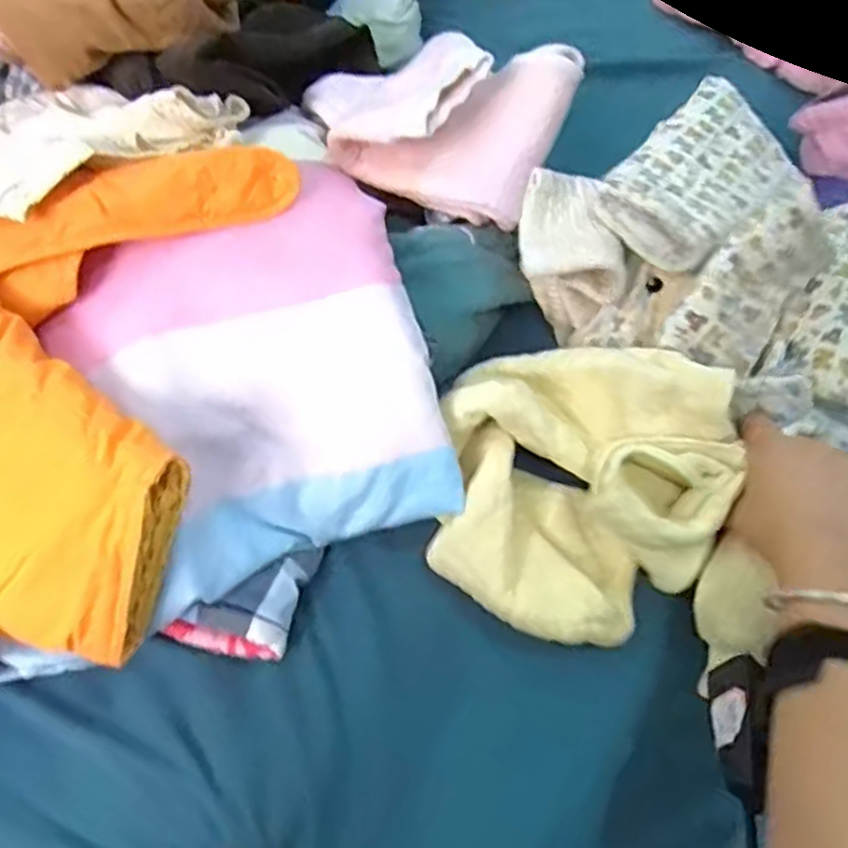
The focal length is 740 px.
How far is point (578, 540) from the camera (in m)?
0.44
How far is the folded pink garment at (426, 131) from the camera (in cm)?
57.3
